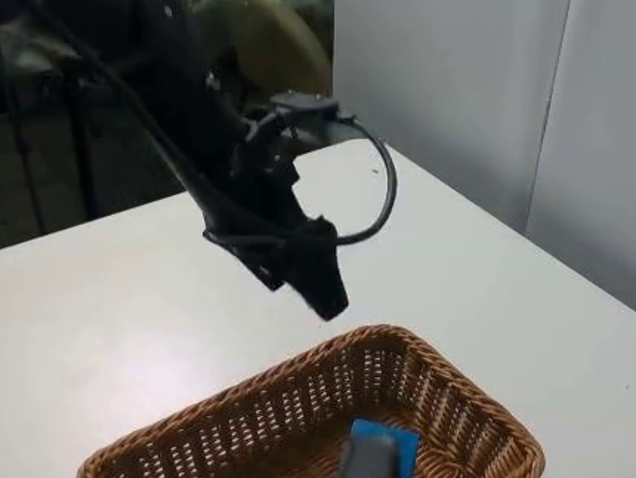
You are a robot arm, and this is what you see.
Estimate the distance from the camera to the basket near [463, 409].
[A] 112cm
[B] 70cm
B
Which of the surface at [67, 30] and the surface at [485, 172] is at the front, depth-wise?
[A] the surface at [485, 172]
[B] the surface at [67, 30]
B
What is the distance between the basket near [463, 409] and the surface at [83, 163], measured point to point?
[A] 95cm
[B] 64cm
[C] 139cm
C
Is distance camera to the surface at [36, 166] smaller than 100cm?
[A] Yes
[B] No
B
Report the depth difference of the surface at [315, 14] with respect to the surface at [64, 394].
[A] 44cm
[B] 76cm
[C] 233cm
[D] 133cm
D
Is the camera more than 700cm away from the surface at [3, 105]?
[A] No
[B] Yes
A
